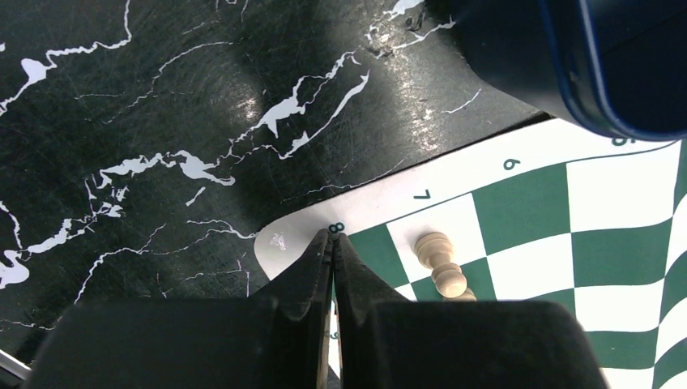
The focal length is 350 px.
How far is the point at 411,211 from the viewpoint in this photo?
14.6 cm

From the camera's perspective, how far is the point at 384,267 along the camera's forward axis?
0.521 feet

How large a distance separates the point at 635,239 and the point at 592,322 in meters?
0.06

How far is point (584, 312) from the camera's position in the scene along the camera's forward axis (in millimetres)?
182

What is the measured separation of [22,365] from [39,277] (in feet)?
0.21

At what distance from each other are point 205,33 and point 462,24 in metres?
0.08

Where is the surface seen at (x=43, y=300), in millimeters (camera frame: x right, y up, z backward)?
(-133, -46, -157)

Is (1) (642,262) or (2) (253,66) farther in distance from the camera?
(1) (642,262)

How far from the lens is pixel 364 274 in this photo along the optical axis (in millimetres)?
95

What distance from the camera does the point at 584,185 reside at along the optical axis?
0.14 metres

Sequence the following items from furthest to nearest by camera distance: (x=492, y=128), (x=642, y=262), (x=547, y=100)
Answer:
(x=642, y=262)
(x=492, y=128)
(x=547, y=100)

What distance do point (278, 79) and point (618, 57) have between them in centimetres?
11.2

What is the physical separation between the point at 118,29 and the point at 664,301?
0.882 ft

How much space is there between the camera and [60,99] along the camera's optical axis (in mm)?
116

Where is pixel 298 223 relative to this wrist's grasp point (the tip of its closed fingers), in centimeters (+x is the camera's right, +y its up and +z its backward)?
(-1.4, 0.7, 0.4)

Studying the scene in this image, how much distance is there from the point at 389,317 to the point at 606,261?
0.18 metres

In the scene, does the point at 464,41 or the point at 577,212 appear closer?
the point at 464,41

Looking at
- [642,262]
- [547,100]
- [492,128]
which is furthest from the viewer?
[642,262]

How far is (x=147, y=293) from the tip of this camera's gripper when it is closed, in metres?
0.09

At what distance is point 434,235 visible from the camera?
5.91 inches

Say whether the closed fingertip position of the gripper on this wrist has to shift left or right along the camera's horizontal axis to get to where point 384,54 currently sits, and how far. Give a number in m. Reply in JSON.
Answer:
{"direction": "right", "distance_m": 0.018}

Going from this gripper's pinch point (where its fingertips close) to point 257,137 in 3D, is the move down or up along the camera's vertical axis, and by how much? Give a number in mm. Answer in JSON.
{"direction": "up", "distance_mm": 40}

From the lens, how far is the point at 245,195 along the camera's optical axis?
5.43 inches

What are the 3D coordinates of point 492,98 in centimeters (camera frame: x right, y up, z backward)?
(5.6, 3.6, -12.6)

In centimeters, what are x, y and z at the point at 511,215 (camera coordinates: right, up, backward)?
(7.5, -0.7, -14.9)

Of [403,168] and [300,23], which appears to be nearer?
[300,23]

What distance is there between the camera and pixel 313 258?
0.355 ft
